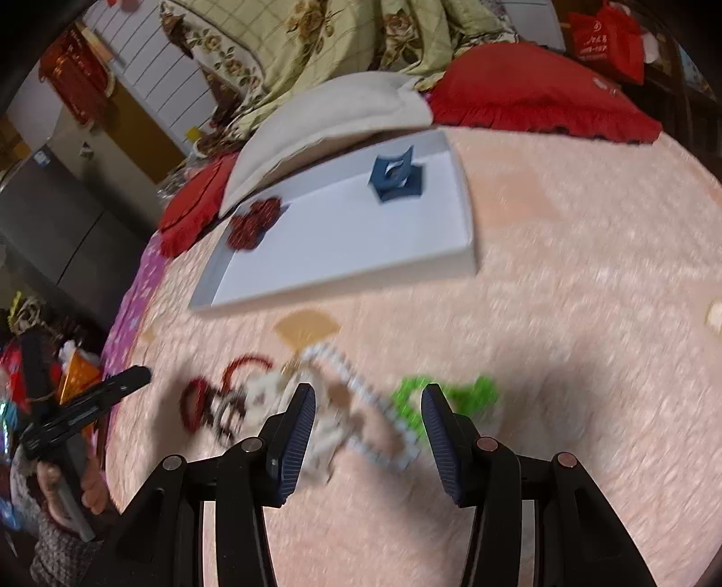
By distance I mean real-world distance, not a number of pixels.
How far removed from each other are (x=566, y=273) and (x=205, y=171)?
2.418 ft

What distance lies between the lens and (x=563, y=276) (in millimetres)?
161

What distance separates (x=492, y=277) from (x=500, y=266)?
0.012 m

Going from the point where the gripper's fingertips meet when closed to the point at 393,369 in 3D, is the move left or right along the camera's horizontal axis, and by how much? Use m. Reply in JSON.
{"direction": "right", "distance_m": 0.020}

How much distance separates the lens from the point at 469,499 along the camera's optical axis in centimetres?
6.0

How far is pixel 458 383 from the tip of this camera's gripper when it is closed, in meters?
0.068

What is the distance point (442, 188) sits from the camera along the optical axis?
258 mm

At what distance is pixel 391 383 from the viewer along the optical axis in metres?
0.184

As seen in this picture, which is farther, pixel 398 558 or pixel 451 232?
pixel 451 232

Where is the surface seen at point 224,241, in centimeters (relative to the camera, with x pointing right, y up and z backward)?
(-21.1, 12.1, -37.4)

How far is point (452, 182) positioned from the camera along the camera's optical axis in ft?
0.840

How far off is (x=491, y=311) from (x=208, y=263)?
1.180ft

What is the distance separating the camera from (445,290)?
0.201m

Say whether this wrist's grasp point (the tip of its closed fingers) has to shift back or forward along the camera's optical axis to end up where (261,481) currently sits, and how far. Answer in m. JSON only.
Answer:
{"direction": "back", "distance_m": 0.066}

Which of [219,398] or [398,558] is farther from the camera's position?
[219,398]

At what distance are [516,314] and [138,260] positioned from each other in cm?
183.6

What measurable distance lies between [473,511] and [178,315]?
18.22 inches

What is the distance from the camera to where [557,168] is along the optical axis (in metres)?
0.208

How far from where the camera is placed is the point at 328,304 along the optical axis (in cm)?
24.4

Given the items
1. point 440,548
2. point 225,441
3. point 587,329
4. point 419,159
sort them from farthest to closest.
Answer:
point 419,159 → point 225,441 → point 587,329 → point 440,548

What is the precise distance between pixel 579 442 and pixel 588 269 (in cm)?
12.3

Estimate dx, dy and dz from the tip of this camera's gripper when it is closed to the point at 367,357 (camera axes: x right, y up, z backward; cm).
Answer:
(0.1, 1.0, -7.3)

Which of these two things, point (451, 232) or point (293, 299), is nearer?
point (451, 232)

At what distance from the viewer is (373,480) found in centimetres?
15.5

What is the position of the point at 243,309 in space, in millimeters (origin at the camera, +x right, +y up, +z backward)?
(-129, 13, -281)

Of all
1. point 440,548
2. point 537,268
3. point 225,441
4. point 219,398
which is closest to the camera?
point 440,548

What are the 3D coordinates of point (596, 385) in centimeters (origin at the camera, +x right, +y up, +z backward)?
(14.0, -3.9, -12.0)
